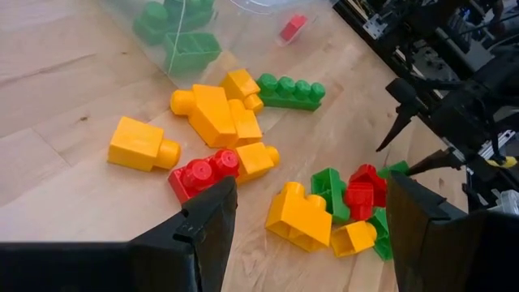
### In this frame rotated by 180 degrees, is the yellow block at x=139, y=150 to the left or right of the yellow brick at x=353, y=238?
right

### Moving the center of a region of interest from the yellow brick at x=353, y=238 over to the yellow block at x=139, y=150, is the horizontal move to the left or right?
left

